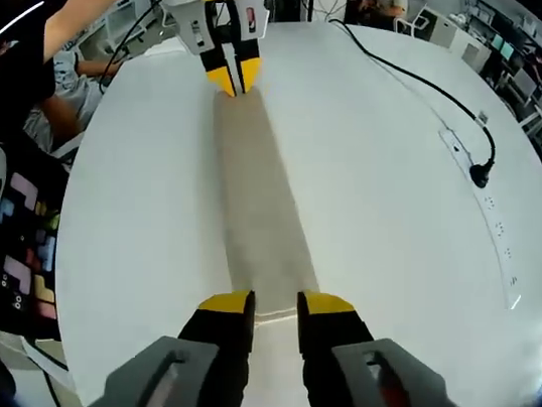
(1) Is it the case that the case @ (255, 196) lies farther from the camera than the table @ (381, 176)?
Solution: No
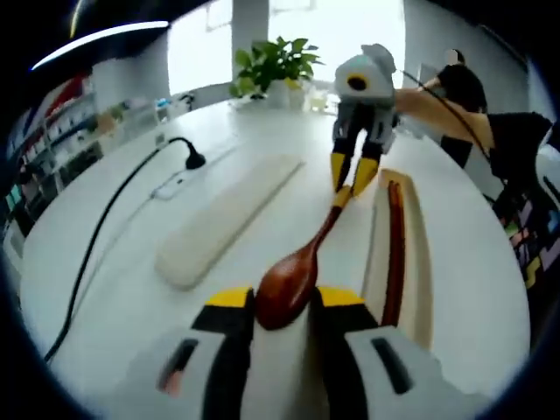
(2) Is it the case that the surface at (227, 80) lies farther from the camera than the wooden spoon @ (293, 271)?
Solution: Yes
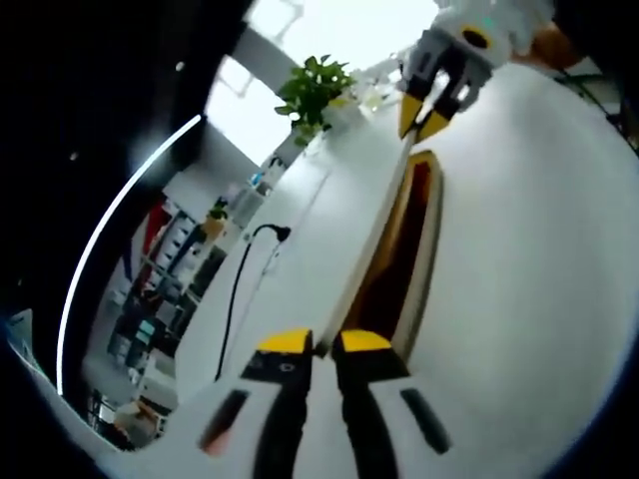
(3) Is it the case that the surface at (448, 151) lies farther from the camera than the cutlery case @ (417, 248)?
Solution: Yes
